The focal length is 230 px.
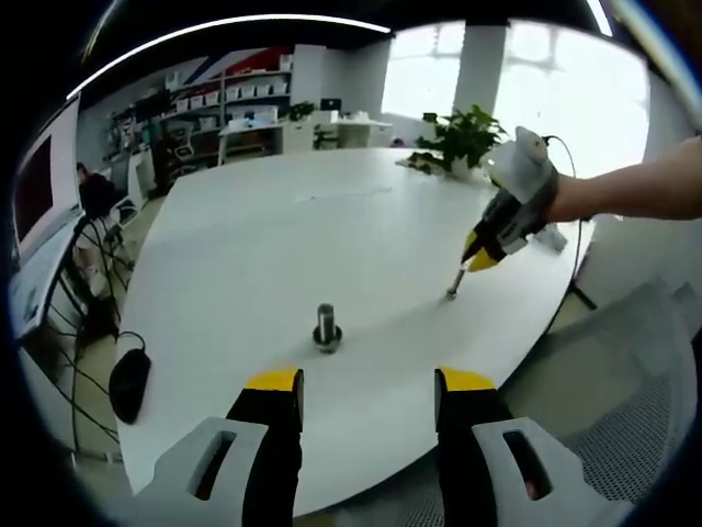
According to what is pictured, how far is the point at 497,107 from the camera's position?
6.336 feet

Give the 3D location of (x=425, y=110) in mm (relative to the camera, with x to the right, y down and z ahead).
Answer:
(952, -2503, 3007)

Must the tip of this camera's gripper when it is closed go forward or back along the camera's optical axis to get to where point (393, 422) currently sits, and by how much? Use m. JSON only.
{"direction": "forward", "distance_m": 0.088}

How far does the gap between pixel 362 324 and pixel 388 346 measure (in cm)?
4.8

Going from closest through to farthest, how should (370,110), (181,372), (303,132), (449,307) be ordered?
1. (181,372)
2. (449,307)
3. (303,132)
4. (370,110)

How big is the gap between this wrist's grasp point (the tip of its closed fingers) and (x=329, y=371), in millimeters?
154

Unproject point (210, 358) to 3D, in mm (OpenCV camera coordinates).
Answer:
(-202, 118, 236)

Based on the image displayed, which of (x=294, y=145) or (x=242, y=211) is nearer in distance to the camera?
(x=242, y=211)

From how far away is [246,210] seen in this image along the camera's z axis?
1.755ft

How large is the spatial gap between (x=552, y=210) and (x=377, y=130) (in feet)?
10.510

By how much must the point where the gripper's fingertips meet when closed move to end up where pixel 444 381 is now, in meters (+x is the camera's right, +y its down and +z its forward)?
(0.037, -0.001, -0.036)

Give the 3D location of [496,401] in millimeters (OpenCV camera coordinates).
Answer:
(51, 52, 68)

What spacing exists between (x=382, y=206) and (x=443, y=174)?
0.565 m

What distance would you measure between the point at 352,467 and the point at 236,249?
0.414 m

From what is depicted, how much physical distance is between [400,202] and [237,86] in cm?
541.6

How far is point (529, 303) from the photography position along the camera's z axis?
374 mm

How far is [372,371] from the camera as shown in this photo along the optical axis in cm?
26.0

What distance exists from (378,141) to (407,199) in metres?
2.758

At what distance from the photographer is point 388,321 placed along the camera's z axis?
1.054 feet

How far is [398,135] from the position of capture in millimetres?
3659

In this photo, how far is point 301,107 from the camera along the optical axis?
273.4cm

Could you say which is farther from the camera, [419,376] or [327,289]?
[327,289]

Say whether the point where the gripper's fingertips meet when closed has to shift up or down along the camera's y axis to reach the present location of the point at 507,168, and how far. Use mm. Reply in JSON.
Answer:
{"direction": "up", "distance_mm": 153}

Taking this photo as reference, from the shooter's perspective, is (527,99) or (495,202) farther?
(527,99)

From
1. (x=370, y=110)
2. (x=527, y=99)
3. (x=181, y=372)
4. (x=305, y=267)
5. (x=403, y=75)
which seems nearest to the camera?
(x=181, y=372)

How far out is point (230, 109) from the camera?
3.589m

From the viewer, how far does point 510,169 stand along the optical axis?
19.0 cm
